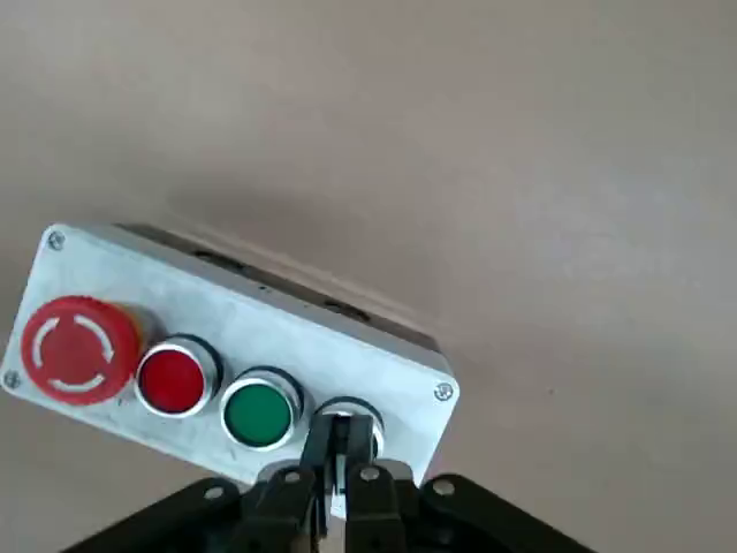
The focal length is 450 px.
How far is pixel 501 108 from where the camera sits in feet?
0.721

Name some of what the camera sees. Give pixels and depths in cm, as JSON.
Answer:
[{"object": "big red mushroom button", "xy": [71, 350], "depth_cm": 14.9}, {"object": "smaller red button", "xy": [175, 379], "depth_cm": 15.7}, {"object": "control box", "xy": [379, 366], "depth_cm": 16.8}, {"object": "green button", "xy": [258, 413], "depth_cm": 15.8}]

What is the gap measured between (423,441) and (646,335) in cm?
14.1

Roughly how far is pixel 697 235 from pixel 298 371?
0.685 ft

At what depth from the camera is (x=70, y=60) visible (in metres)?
0.224

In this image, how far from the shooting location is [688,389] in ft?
0.769

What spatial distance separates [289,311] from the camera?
0.560 feet

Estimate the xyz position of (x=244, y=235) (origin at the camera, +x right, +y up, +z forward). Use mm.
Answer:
(-65, 22, 232)

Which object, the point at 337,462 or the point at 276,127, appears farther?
the point at 276,127

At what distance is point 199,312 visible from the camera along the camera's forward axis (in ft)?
0.543

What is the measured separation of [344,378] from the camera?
0.554 ft

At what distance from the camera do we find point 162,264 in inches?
6.48

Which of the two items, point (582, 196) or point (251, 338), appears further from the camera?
point (582, 196)

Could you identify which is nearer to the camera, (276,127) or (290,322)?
(290,322)

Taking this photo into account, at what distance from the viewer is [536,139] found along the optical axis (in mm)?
221

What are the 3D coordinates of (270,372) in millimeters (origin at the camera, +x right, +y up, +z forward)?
(-36, -34, 162)

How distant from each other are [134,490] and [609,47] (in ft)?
1.126
